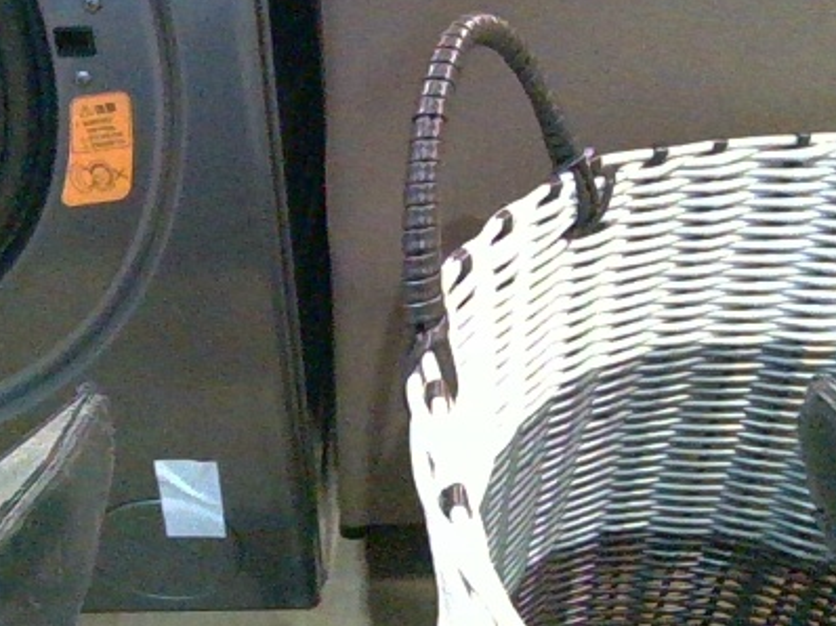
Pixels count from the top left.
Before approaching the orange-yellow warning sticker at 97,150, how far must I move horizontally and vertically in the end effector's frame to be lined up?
Move 5.8 inches to the left and 4.5 inches down.
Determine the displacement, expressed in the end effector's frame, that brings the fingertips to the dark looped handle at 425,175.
The TCP reaches the dark looped handle at 425,175 after a tool-frame translation of 0.3 inches to the right, 1.7 inches down and 5.6 inches forward.
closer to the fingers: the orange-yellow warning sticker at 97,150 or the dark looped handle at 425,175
The dark looped handle sits closer.
